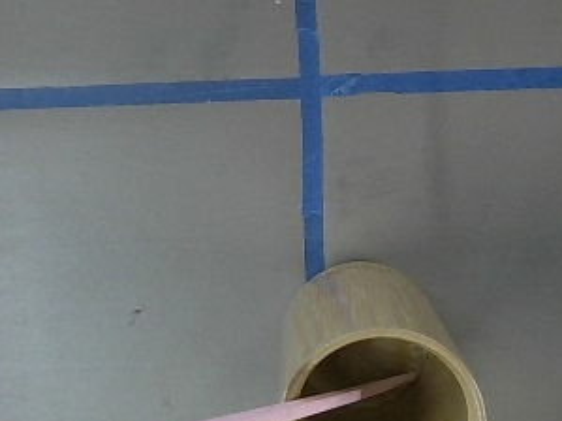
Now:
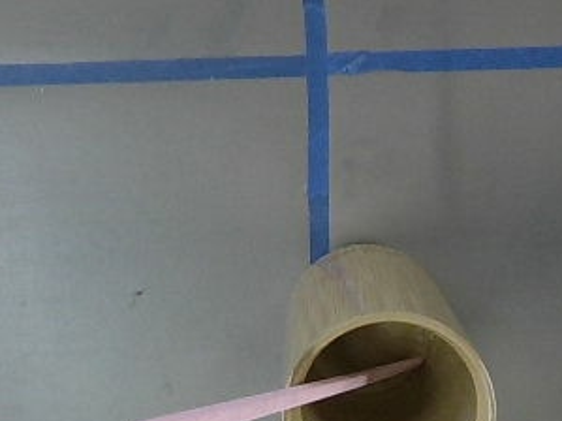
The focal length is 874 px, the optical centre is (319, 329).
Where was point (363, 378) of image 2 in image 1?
[357, 393]
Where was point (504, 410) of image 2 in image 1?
out of view
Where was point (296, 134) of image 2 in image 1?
[290, 155]
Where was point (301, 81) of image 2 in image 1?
[295, 103]
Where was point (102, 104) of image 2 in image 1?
[101, 127]
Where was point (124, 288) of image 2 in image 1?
[123, 306]
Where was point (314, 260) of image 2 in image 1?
[309, 277]
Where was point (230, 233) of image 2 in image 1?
[226, 252]
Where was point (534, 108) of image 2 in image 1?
[523, 127]
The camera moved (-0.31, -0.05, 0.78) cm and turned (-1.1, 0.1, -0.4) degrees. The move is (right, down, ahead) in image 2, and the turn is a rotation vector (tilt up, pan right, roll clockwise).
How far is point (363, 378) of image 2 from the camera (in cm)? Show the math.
In image 1: (357, 393)
Lens distortion: small
With the camera's turn undone = (357, 393) rotated by (1.1, -0.1, 0.4) degrees = (355, 376)
Shift in x = 355 - 363 = -8 px, too small to triangulate
Depth by eye ≈ 37.0 cm
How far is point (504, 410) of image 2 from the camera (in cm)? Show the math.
In image 1: out of view, so can't triangulate
Depth by eye ≈ 46.4 cm
